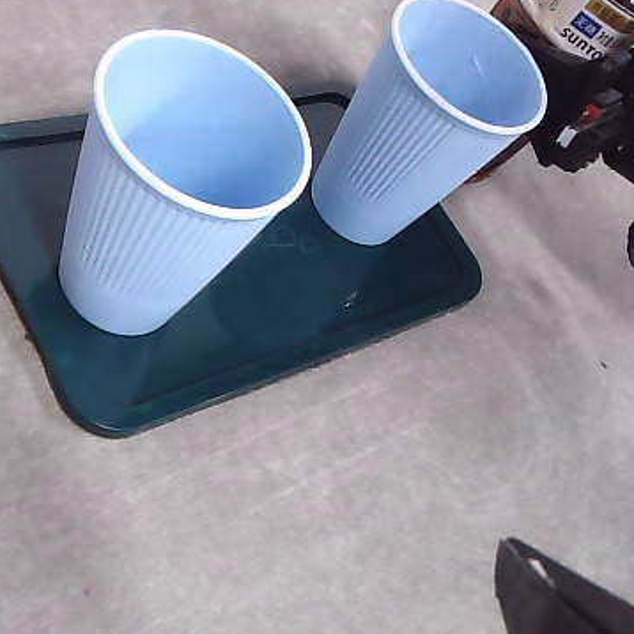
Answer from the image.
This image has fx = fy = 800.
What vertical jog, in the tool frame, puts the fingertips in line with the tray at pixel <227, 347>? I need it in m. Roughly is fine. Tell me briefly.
It's 0.05 meters down in the gripper's frame.
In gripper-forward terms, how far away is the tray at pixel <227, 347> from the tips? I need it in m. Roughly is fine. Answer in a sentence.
The tray at pixel <227, 347> lies ahead of the gripper tips, along the gripper axis, by 0.26 meters.
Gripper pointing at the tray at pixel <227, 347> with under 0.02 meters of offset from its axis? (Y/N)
N.
